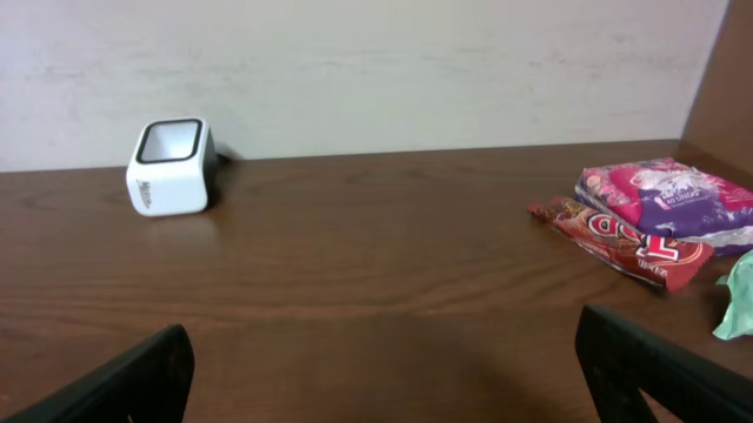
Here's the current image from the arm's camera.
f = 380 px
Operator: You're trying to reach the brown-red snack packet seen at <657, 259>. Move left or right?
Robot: Right
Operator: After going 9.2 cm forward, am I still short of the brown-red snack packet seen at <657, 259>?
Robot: Yes
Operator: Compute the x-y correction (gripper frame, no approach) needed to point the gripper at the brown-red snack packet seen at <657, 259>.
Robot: 23.4 cm right; 9.6 cm down
